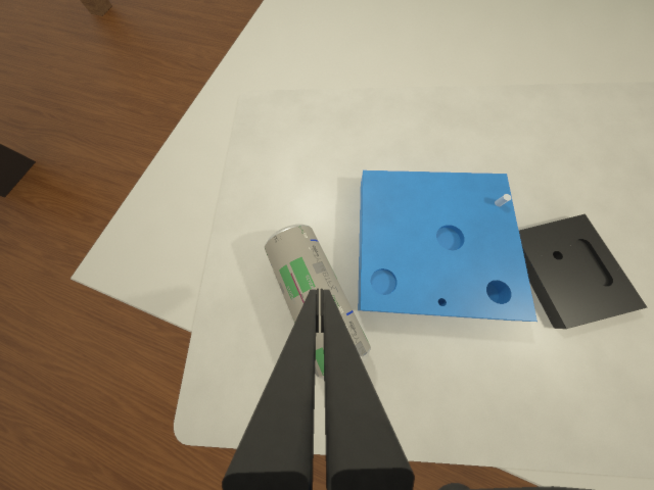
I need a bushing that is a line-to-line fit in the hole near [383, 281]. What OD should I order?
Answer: approximately 1.0 inches
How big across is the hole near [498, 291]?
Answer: approximately 0.9 inches
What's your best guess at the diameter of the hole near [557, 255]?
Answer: approximately 0.4 inches
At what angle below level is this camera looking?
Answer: approximately 72 deg
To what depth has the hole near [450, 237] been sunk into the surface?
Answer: approximately 0.3 inches
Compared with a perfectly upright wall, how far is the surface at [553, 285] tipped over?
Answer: approximately 90 deg
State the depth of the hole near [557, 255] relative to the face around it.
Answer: approximately 0.3 inches
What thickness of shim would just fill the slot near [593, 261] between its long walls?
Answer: approximately 0.6 inches
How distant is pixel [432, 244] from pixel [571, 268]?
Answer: approximately 5.6 inches
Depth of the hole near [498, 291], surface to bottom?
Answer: approximately 0.7 inches
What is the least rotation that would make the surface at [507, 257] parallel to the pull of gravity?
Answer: approximately 90 deg
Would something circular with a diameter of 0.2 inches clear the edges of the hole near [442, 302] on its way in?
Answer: yes
